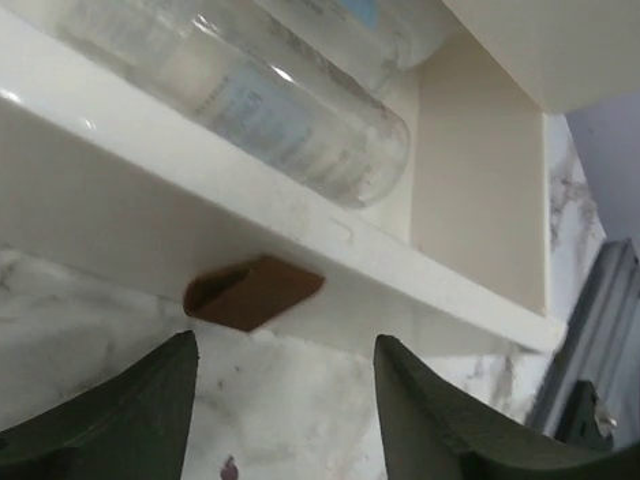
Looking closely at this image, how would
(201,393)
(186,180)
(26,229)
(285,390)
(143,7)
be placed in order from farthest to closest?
(285,390) > (201,393) > (143,7) > (26,229) > (186,180)

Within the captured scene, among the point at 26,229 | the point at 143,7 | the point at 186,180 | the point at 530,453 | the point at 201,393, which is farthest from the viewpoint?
the point at 201,393

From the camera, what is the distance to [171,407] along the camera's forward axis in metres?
0.119

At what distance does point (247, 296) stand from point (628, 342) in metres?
0.507

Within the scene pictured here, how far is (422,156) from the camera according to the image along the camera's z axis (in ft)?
0.917

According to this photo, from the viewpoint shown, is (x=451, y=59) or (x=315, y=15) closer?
(x=315, y=15)

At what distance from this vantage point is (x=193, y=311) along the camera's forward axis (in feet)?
0.479

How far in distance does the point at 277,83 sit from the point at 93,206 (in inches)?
2.88

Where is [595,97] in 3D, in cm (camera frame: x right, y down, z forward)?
(11.0, -5.7, 22.0)

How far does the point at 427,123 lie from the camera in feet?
0.933

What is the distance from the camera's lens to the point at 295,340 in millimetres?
212

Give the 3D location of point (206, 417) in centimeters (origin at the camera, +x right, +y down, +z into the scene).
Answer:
(-3.8, 6.0, 17.6)

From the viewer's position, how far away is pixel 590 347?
1.466ft

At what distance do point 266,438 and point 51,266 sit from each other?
9.7 centimetres

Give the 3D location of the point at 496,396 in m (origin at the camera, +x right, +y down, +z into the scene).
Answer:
(0.107, 0.095, 0.320)

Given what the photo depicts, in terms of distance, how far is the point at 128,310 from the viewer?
0.539 feet

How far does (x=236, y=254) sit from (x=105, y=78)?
53mm

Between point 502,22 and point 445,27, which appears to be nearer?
point 502,22

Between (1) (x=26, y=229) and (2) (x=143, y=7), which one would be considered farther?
(2) (x=143, y=7)

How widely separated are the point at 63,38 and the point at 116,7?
0.071 ft

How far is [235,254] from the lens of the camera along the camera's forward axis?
13.1cm

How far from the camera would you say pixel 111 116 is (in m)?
0.090

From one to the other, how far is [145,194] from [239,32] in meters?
0.077
